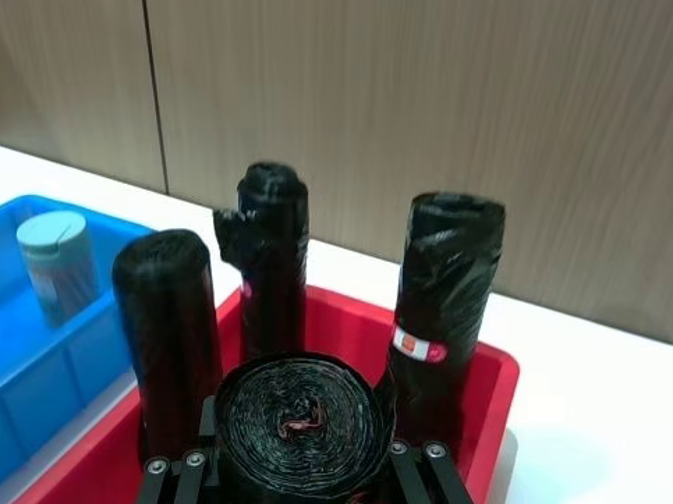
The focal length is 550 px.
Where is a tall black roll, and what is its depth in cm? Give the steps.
Location: (163, 270)
Edges: (130, 349), (216, 339)
Apparent size = sqrt((216 - 130)^2 + (349 - 339)^2) = 87 px
True size: about 3.7 cm
Distance = focal length * true size / apparent size = 550 * 3.7 / 87 = 23.4 cm
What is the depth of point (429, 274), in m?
0.258
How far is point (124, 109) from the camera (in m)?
0.596
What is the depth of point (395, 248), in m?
0.507
